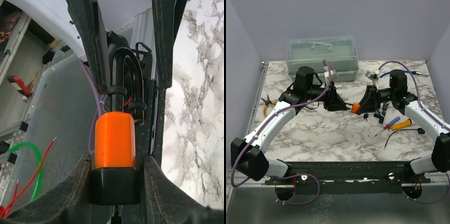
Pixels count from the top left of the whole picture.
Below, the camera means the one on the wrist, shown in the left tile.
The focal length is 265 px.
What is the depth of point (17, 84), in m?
0.947
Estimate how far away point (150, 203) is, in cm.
8.1
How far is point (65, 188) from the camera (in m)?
0.096
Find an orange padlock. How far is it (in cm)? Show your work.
Location: (115, 140)
Edges: (114, 112), (114, 167)
Size in pixels = 167 − 112 = 55 px
Real size ≈ 2.6 cm
Depth = focal length × real size / size in pixels = 265 × 2.6 / 55 = 12.5 cm
